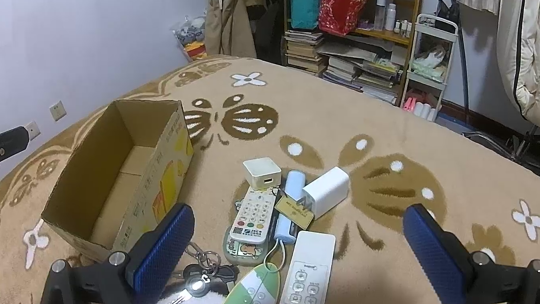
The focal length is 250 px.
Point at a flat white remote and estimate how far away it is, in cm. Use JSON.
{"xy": [308, 272], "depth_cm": 24.7}
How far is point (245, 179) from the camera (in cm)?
36.9
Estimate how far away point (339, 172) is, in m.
0.326
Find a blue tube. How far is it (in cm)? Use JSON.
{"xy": [287, 229], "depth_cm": 28.5}
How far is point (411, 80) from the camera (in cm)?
108.9
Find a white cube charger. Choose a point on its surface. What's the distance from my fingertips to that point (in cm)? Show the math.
Where the fingertips would meet: at (300, 201), depth ≈ 12.9 cm
White cube charger: at (261, 174), depth ≈ 32.9 cm
Forward = object depth - fingertip depth = 32.9 - 12.9 = 20.0 cm
Right of the fingertips ≈ -5.0 cm
Down from the fingertips ≈ 1.8 cm
Total distance = √(forward² + right² + down²) = √(20.0² + (-5.0)² + 1.8²) = 20.7 cm
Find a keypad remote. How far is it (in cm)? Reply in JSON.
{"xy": [251, 216], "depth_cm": 28.1}
